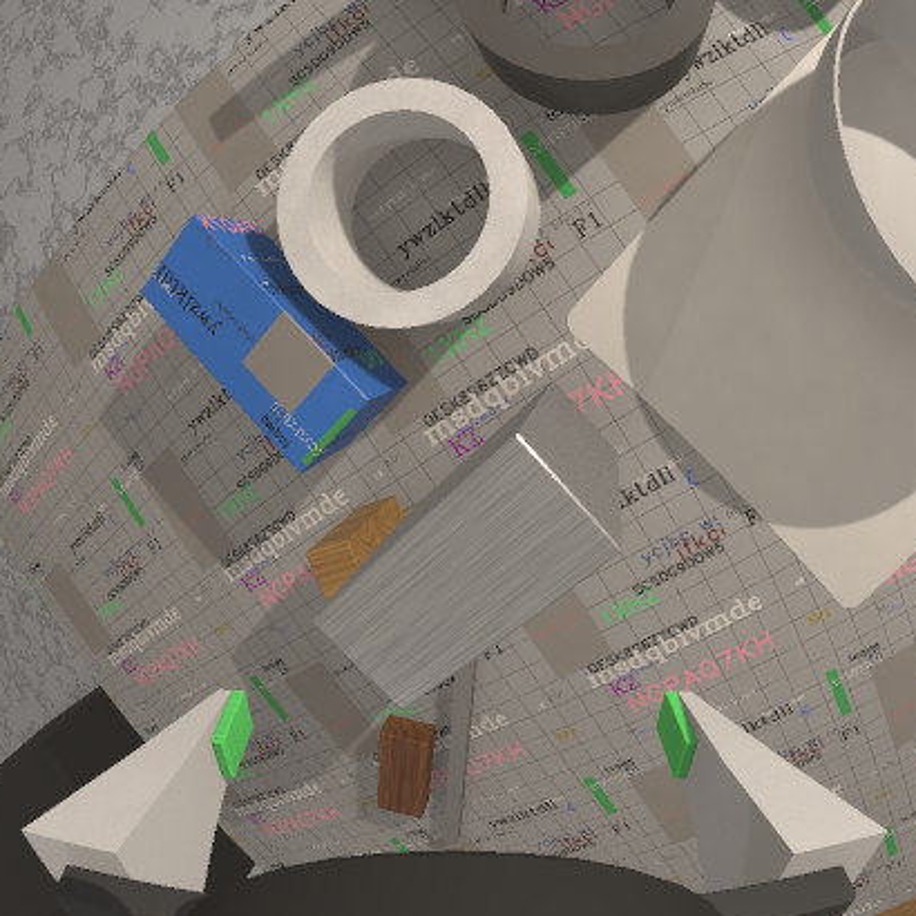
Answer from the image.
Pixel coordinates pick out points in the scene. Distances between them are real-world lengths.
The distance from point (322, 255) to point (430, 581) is 14.4cm.
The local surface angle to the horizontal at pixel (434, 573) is 0 deg.
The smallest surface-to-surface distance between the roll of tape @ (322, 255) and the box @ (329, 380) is 1.1cm.
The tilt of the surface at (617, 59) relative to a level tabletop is 0 deg.
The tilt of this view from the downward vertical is 19 deg.
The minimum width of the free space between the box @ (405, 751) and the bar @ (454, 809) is 1.1cm.
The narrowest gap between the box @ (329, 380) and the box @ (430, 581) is 4.6cm.
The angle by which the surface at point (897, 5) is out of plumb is 8 deg.
